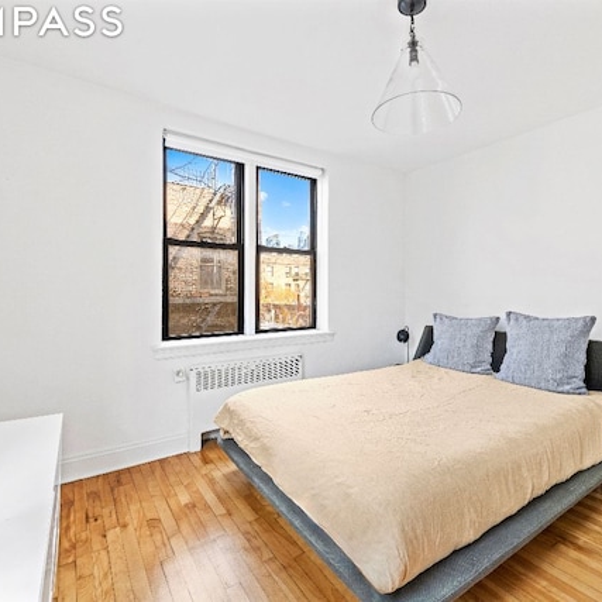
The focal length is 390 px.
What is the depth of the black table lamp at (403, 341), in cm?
387.7
